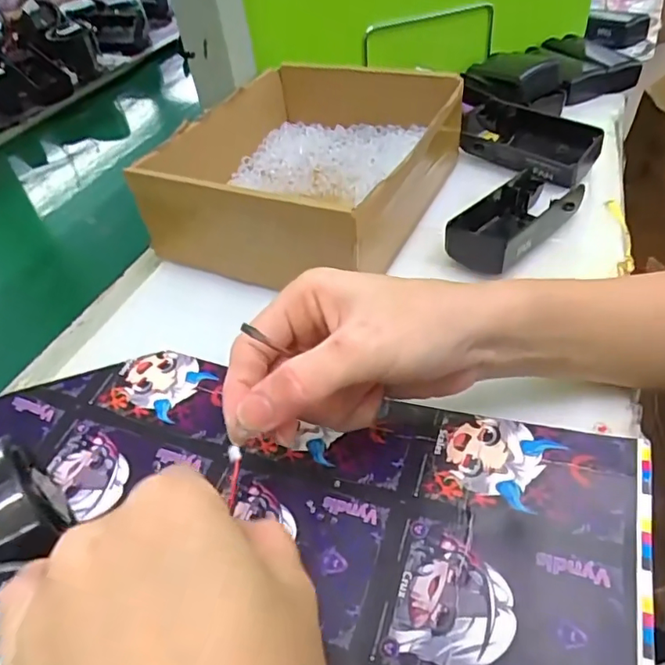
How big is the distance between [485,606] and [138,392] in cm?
20.5

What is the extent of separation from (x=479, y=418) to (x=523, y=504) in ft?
0.149

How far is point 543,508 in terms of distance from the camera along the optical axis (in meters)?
0.219

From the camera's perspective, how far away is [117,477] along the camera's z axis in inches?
10.30

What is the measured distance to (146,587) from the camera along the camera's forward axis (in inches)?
4.51

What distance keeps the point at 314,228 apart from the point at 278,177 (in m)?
0.163

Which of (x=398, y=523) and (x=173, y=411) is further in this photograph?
(x=173, y=411)

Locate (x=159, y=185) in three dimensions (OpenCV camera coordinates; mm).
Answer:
(-110, -94, 338)

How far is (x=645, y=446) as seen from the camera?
8.82 inches

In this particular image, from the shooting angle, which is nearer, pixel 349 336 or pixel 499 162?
pixel 349 336

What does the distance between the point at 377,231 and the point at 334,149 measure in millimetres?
178

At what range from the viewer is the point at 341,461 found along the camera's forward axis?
0.254 meters

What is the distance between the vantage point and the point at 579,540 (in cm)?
20.8

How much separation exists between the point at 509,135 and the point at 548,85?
0.279 feet

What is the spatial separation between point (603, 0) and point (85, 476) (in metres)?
0.842

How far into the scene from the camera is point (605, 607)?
19.1 cm

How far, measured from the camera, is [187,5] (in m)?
0.404

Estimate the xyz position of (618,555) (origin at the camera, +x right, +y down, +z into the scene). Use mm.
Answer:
(109, 85, 202)

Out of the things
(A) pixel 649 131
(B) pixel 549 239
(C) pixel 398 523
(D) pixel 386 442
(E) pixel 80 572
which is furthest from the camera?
(A) pixel 649 131

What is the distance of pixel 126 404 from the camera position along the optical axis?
0.956 ft

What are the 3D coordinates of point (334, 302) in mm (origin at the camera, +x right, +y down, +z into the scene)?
(1, -12, 209)

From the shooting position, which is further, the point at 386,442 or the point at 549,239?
the point at 549,239

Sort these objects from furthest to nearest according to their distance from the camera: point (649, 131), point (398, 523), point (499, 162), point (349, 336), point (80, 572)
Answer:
point (649, 131), point (499, 162), point (398, 523), point (349, 336), point (80, 572)
